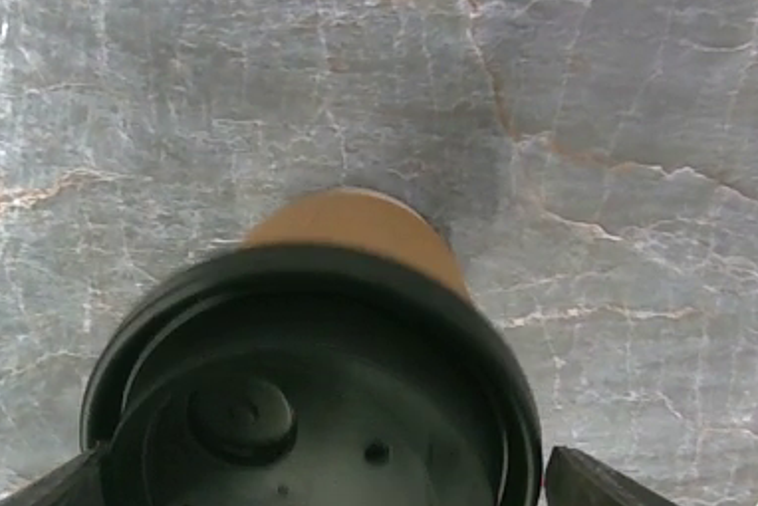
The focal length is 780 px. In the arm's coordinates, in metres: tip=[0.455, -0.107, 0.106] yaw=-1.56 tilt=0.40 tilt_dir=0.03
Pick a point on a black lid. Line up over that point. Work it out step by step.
Black lid: pixel (316, 419)
Spot straight below the gripper: (331, 469)
Offset right in the picture ≈ -0.002 m
Offset up in the picture ≈ 0.019 m
Picture right, in the arm's axes = (cos(yaw), sin(yaw)) = (cos(-1.56), sin(-1.56)) = (0.011, -1.000)
Picture up, in the arm's axes = (-sin(yaw), cos(yaw)) = (1.000, 0.011)
Move = offset right * picture right + offset up * picture up = -0.002 * (0.011, -1.000) + 0.019 * (1.000, 0.011) = (0.019, 0.002) m
Goal = tip + move = (0.455, -0.107) + (0.019, 0.002) = (0.474, -0.105) m
Distance to move = sqrt(0.019^2 + 0.002^2) = 0.019 m
Lined up before the move (within 0.02 m)? 0.019 < 0.02, so yes
